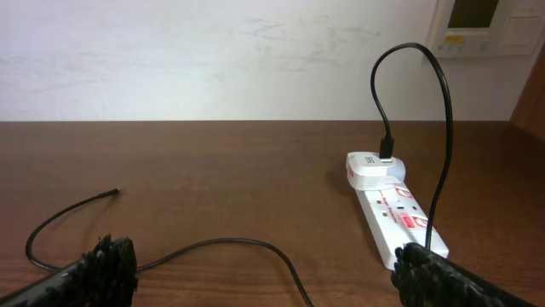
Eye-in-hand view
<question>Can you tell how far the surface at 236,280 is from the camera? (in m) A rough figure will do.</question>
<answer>Around 0.28 m.</answer>
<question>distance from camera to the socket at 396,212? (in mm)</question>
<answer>Roughly 324 mm.</answer>
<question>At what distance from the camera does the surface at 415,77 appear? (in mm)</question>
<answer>That's 591 mm.</answer>
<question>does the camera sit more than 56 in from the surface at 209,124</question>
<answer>No.</answer>
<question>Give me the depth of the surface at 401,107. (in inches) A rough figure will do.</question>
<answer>It's roughly 25 in from the lens.</answer>
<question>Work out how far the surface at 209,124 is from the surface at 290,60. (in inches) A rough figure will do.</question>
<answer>I'd say 9 in.</answer>
